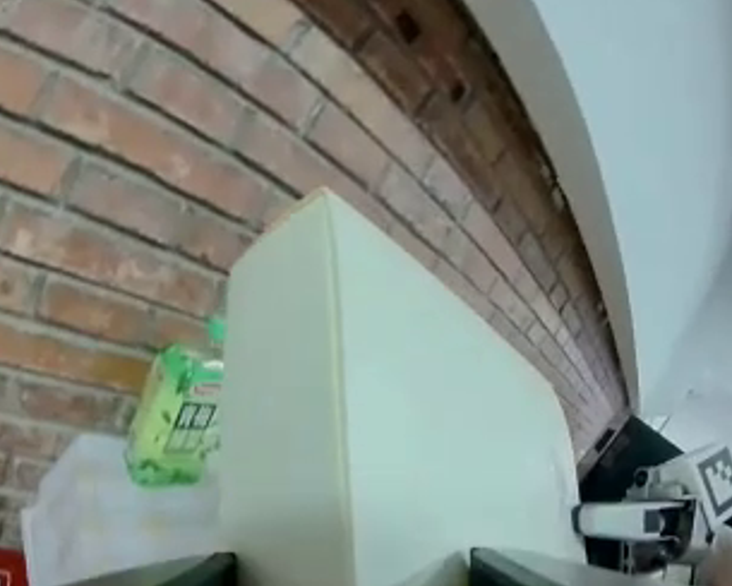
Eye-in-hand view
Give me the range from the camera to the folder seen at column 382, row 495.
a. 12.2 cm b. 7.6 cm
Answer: b
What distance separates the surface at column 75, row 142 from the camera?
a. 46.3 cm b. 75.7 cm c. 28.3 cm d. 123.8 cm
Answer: c
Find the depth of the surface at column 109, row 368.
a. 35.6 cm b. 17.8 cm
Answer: a
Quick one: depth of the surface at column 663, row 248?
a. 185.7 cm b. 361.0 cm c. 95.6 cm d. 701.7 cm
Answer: c
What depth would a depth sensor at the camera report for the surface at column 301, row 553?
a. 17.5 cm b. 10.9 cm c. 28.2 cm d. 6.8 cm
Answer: d
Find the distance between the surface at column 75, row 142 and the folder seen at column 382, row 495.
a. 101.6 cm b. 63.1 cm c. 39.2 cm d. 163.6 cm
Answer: c
